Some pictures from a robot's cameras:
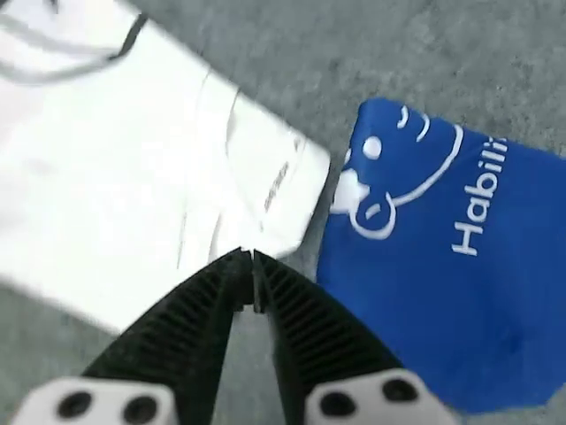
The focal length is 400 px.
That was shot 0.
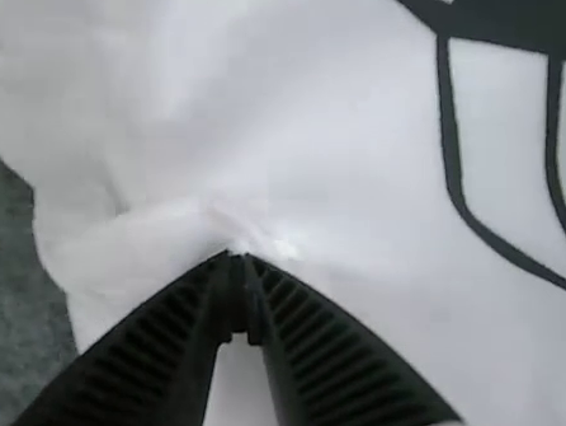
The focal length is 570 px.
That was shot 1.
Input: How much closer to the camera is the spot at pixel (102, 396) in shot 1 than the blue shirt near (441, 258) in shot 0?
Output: 0.140 metres
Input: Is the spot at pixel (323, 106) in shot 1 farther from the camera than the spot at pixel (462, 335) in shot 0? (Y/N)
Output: N
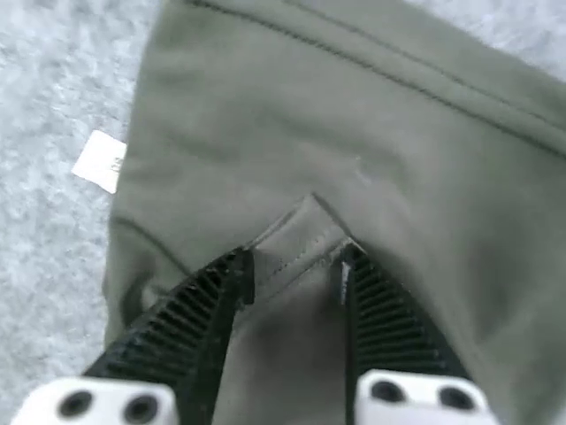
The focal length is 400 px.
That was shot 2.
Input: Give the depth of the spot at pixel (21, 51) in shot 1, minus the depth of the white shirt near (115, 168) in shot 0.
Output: -0.101 metres
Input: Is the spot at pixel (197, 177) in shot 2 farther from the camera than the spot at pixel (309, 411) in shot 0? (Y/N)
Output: Y
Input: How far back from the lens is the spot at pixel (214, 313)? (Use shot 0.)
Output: ~0.101 metres
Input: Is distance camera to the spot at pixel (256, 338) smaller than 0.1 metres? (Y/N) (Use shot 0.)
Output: N
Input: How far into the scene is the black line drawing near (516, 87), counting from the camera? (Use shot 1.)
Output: ~0.110 metres
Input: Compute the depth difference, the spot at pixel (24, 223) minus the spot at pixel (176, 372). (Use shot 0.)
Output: ~0.120 metres
